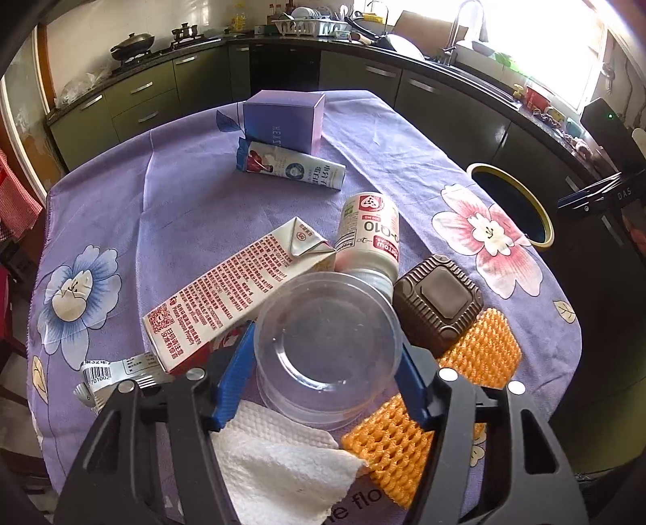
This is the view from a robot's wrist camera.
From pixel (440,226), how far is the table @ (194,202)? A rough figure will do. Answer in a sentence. As the crow flies, pixel (440,226) to the table @ (194,202) is 252 millimetres.
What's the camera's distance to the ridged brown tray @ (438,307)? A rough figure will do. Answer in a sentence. In camera coordinates, the ridged brown tray @ (438,307) has a depth of 148 millimetres.
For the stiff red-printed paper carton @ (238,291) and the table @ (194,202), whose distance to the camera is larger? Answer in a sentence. For the stiff red-printed paper carton @ (238,291) versus the table @ (194,202), the deeper object is the table.
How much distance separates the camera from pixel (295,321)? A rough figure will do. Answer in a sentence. In camera coordinates, pixel (295,321) has a depth of 90 millimetres.
